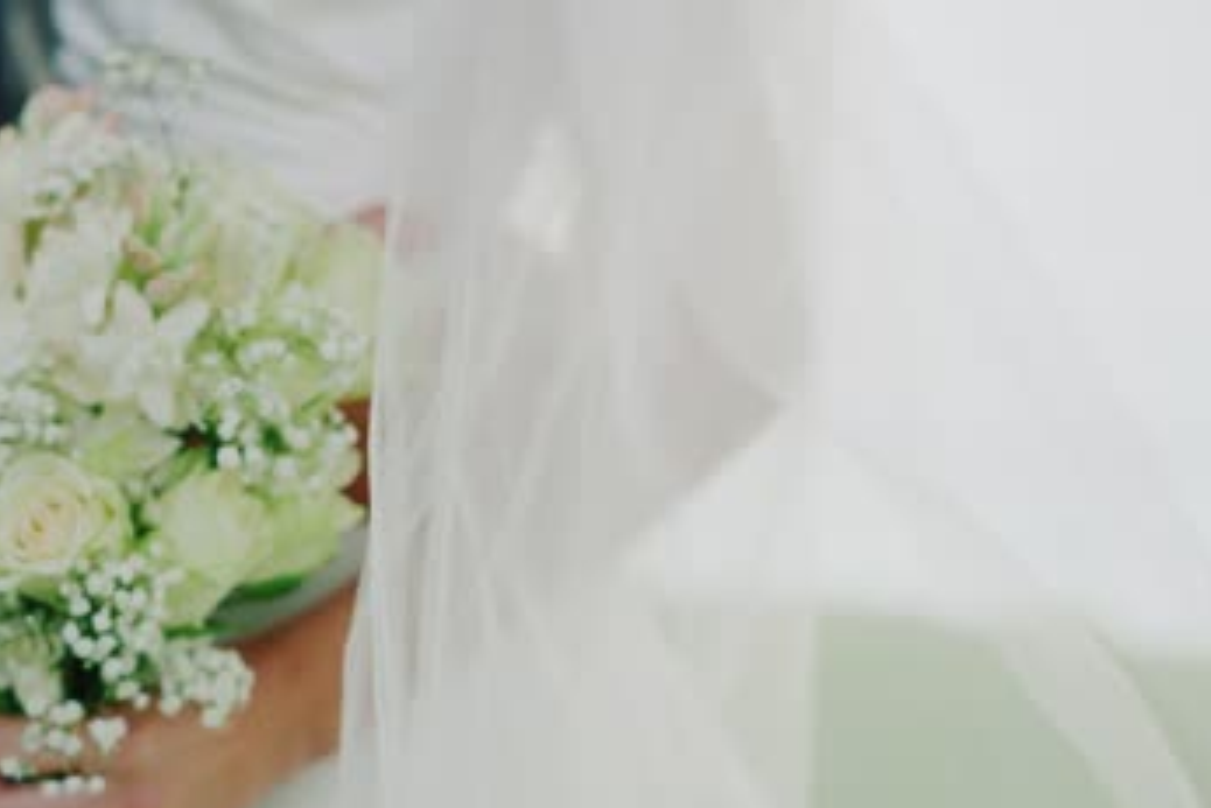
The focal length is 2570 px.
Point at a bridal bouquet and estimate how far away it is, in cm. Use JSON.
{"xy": [85, 407], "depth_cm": 98.3}
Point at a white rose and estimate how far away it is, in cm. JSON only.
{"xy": [40, 526], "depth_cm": 94.5}
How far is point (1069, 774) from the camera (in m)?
0.91
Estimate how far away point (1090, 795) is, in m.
0.90
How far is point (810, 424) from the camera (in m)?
0.91
